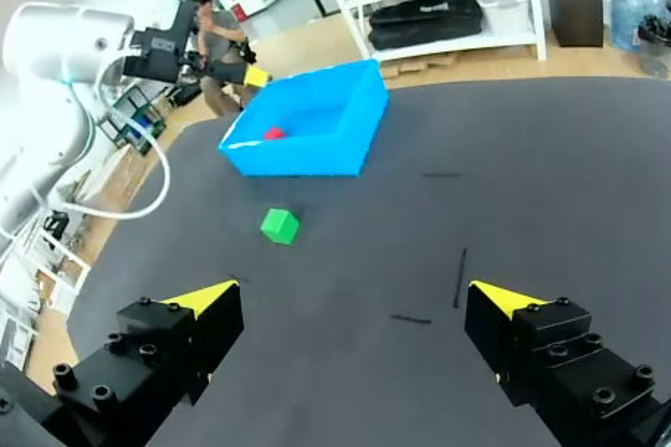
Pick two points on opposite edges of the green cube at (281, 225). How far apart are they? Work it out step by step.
Physical size ≈ 4.6 cm
Edges: (264, 217), (298, 234)
Size in the image = √((298 - 264)² + (234 - 217)²) = 38 px
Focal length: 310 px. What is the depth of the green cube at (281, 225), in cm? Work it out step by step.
Depth = focal length · physical size / size in the image = 310 · 4.6 / 38 = 37.5 cm
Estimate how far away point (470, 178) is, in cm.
32.5
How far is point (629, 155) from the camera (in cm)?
25.1
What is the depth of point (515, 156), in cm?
31.8
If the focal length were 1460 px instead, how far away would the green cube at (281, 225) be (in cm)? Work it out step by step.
Depth = focal length · physical size / size in the image = 1460 · 4.6 / 38 = 176.7 cm
